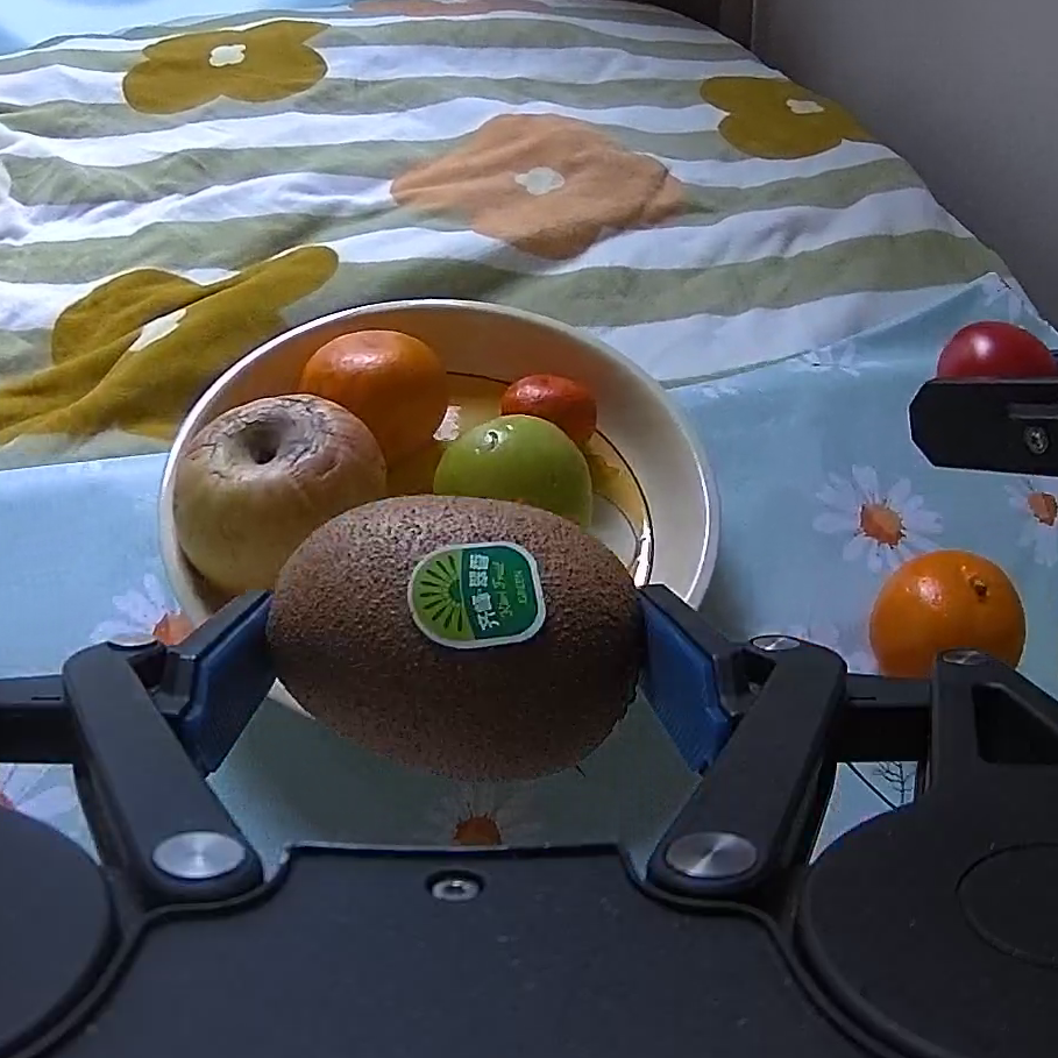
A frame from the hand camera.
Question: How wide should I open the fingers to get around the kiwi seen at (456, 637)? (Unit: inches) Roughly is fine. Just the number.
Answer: 2

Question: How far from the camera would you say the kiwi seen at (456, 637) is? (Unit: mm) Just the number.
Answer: 122

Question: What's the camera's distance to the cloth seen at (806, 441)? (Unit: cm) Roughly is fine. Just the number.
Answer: 37

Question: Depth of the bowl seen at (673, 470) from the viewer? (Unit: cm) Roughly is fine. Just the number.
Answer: 33

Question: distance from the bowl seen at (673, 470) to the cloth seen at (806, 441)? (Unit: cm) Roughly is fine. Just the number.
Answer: 9

